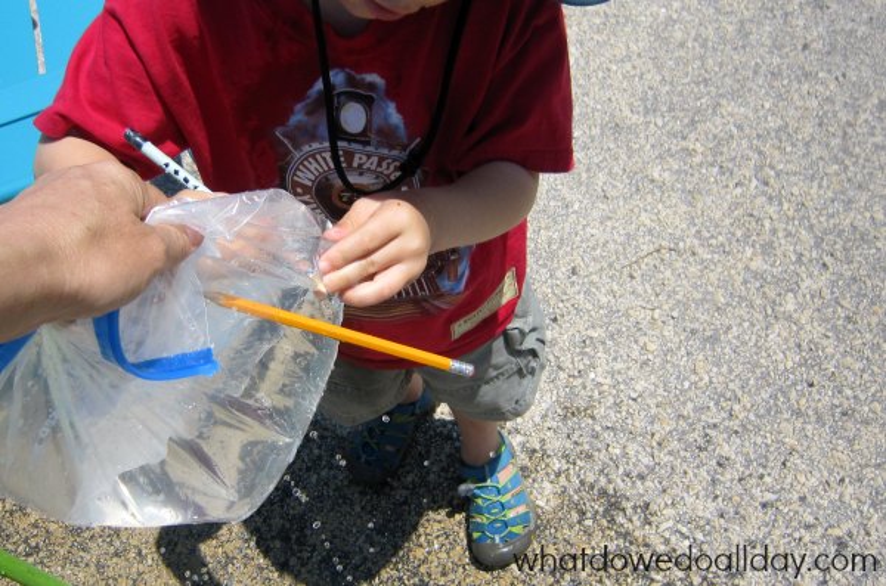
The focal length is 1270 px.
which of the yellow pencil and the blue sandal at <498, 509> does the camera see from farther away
blue sandal

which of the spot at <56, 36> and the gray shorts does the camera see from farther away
spot at <56, 36>

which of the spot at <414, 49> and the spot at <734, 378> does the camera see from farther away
spot at <734, 378>

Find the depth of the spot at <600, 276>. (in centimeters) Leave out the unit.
150

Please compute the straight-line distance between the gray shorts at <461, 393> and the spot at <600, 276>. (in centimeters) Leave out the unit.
38

